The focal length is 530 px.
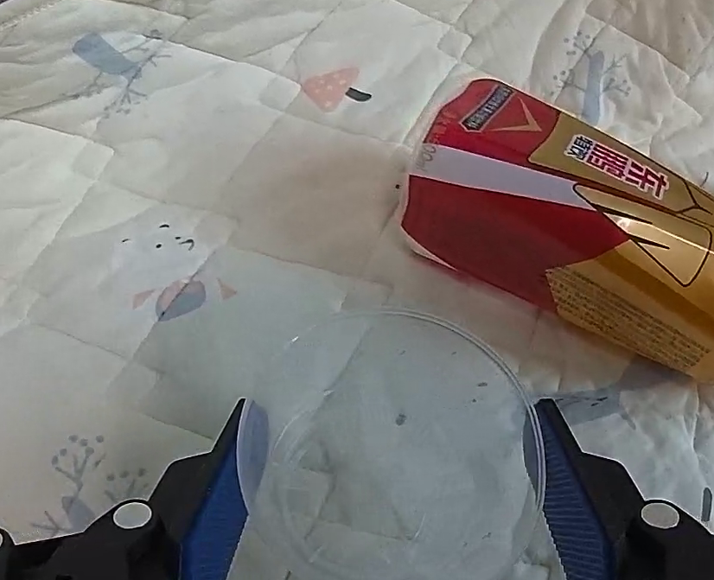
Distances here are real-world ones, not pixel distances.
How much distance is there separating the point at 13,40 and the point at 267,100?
128 mm

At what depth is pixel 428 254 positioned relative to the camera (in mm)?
216

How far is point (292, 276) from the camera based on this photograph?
0.211 meters

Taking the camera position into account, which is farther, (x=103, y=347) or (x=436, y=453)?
(x=103, y=347)

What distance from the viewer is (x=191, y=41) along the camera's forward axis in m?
0.224

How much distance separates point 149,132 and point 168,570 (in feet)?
0.697

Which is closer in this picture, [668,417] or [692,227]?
[692,227]

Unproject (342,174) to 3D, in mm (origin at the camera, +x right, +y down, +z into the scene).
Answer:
(-7, -53, 240)

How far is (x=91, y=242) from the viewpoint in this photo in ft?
0.711

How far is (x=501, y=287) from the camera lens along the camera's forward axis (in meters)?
0.194

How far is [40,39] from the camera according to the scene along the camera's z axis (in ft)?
0.579

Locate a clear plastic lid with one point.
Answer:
(392,458)

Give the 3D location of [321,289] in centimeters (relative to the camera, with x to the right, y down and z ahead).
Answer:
(-1.4, 0.0, 20.7)

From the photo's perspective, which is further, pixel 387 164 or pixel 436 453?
pixel 387 164

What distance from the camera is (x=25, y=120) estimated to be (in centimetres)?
20.5

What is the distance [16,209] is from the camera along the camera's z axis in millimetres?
216

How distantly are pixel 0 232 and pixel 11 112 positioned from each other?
5.7 centimetres

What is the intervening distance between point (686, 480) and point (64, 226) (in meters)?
0.279
